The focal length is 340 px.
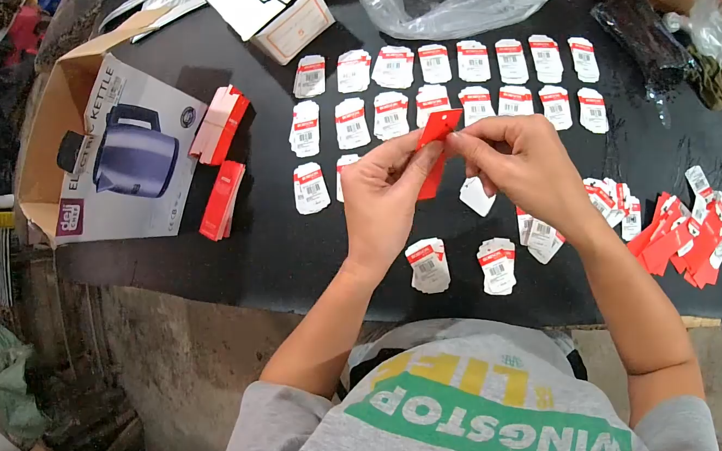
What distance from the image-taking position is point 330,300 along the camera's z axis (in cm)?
28.5

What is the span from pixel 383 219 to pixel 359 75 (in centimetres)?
24.7

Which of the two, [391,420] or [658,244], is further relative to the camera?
[658,244]

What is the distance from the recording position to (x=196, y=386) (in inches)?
56.66

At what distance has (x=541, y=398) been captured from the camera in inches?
8.05

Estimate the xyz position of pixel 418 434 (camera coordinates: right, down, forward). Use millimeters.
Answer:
(34, 137, 187)

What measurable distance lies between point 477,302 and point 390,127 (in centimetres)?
23.9

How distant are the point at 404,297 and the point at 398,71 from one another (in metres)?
0.289

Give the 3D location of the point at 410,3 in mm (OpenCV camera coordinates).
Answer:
(57, -324, 404)

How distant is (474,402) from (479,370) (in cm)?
3.4

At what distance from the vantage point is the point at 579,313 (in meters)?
0.345

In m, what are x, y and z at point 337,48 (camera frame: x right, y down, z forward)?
(-0.041, -0.248, 0.422)

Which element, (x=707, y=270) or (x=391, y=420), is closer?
(x=391, y=420)

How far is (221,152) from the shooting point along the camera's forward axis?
0.440 m

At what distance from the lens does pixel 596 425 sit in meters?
0.168

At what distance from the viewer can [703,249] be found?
282 mm

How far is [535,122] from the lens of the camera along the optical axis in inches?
8.22

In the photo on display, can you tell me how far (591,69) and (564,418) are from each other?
422 mm

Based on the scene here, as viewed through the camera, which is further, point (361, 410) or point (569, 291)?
point (569, 291)

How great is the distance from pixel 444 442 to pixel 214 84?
1.853 ft

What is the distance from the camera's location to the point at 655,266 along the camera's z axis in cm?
31.3
